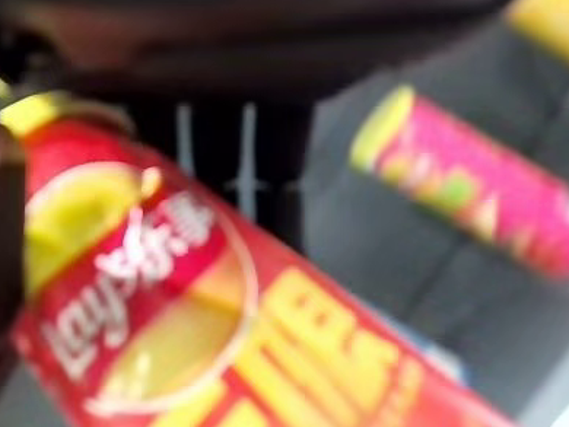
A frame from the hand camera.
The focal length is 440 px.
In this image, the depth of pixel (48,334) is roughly 2.6 in.
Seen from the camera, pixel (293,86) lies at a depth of 2.8 in.
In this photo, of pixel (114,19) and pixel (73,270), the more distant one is pixel (73,270).
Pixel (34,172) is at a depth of 2.7 in.
